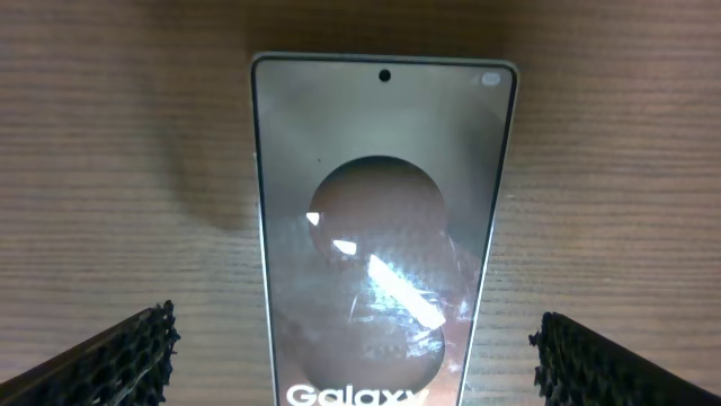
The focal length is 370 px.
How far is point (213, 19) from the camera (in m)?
0.105
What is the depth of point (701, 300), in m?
0.154
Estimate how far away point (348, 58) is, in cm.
10.2
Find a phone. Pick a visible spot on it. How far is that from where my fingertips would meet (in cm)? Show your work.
Where the fingertips would meet: pixel (359, 333), depth ~ 9.5 cm
Phone: pixel (384, 128), depth ~ 10.9 cm
Ahead = object depth - fingertip depth = 10.9 - 9.5 = 1.4 cm
Right of the fingertips ~ 0.7 cm
Down from the fingertips ~ -5.6 cm
Total distance = sqrt(ahead**2 + right**2 + down**2) = sqrt(1.4**2 + 0.7**2 + (-5.6)**2) = 5.8 cm
